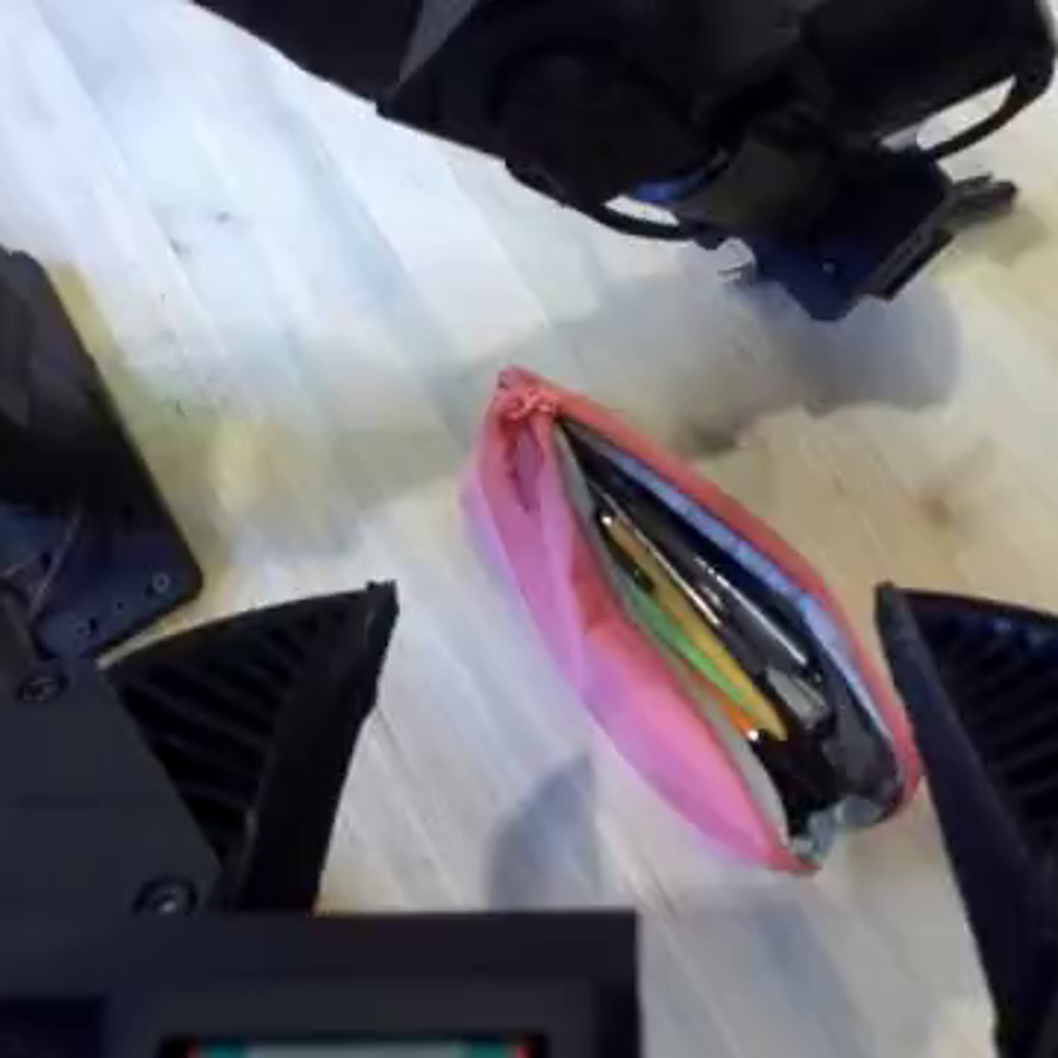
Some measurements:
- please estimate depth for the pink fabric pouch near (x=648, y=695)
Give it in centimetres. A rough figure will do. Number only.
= 39
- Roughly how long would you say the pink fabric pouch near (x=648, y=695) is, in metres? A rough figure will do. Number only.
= 0.22
